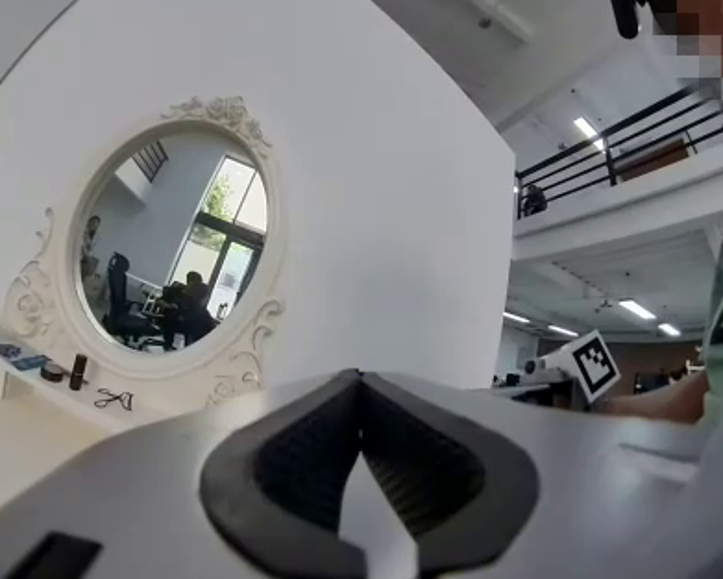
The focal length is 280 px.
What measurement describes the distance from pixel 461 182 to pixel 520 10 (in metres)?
5.215

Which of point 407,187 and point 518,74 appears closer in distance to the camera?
point 407,187

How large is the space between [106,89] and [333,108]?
68.2 cm

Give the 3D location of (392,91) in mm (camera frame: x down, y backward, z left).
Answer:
(-698, -833, -119)

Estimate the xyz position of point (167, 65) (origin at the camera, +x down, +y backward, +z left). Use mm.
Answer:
(-616, -531, 563)

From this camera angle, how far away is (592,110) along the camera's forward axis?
396.5cm

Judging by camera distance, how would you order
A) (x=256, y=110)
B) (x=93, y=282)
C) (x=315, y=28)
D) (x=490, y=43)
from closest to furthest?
(x=93, y=282) → (x=256, y=110) → (x=315, y=28) → (x=490, y=43)

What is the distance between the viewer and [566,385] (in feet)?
0.909

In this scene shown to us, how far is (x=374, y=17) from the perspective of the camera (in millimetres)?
837

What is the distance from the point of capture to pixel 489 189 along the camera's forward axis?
39.09 inches

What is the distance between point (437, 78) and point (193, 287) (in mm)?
1186

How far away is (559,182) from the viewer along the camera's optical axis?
293.0 centimetres

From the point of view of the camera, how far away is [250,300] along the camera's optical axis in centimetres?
60.7

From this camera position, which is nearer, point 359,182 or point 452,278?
point 359,182

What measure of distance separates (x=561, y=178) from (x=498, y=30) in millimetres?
3057

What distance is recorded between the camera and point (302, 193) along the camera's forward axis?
0.686 meters

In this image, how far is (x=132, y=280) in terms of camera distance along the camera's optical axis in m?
0.537

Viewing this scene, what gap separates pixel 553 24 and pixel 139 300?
242.78 inches

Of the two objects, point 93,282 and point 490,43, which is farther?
point 490,43

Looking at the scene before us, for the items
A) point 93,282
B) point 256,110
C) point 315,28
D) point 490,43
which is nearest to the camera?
point 93,282

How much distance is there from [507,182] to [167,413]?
4.518ft

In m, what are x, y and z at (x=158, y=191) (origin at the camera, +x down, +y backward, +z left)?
(-0.223, -0.560, 0.502)

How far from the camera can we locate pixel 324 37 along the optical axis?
0.733 meters
